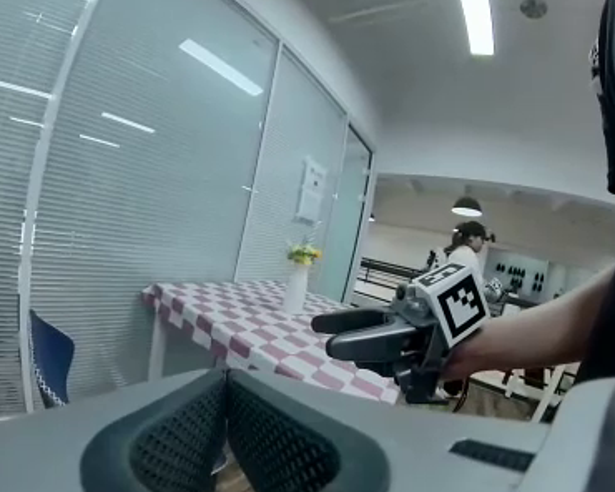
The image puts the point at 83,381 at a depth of 0.79 metres.
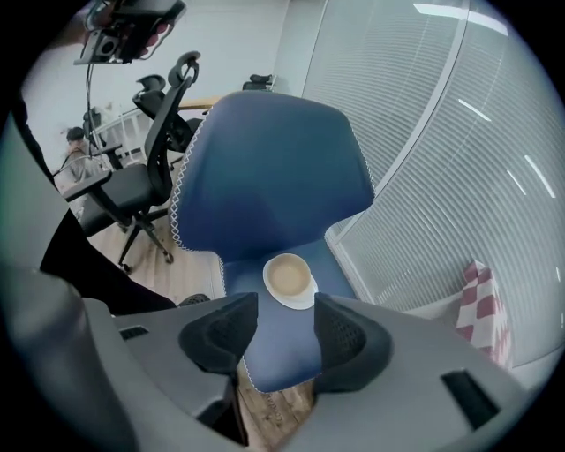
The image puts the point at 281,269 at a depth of 0.40 metres.
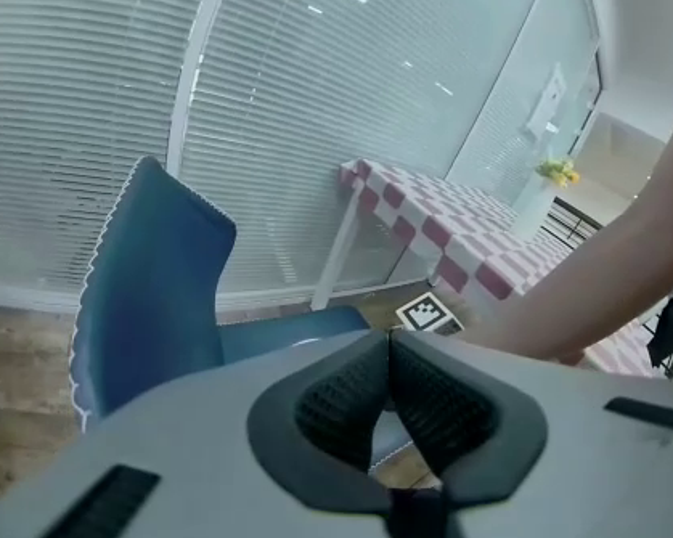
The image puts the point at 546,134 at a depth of 1.24 metres.
